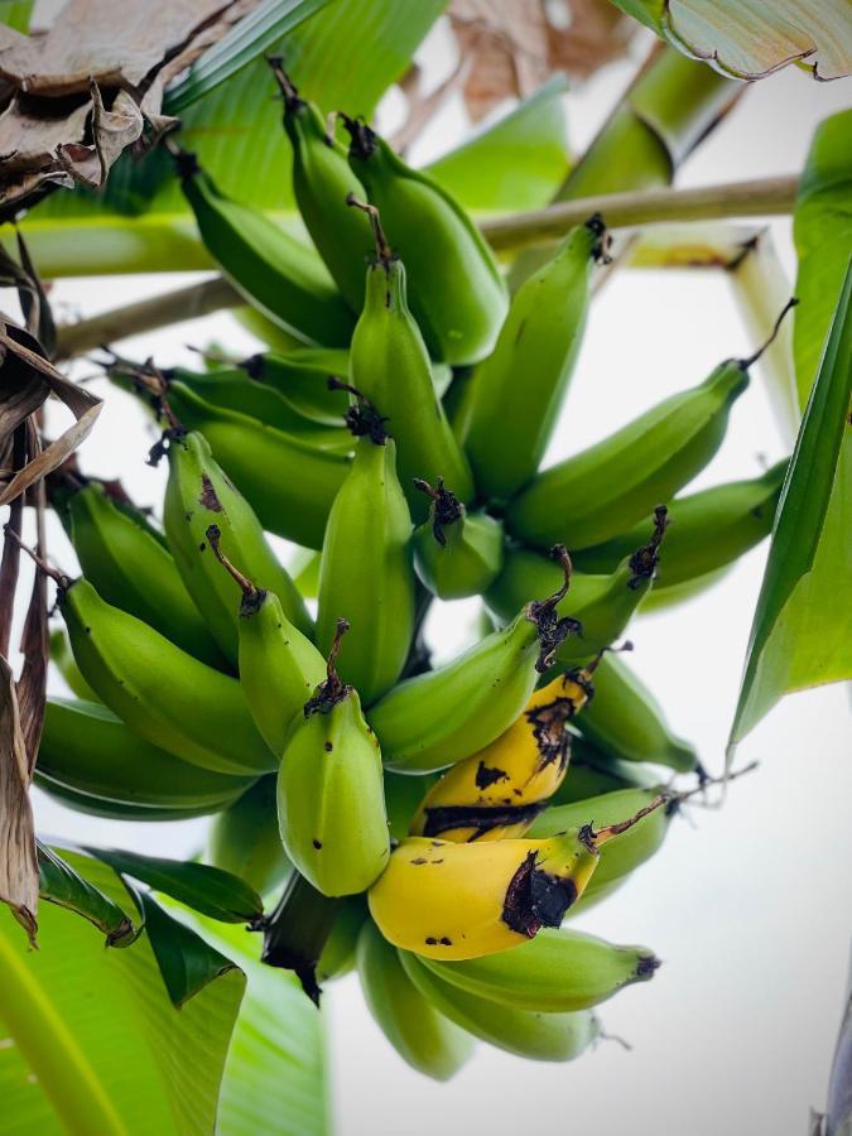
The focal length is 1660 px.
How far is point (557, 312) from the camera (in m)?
0.634
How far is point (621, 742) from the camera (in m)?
0.655
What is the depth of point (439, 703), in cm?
56.1
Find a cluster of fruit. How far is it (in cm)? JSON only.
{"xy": [393, 545], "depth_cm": 58.1}
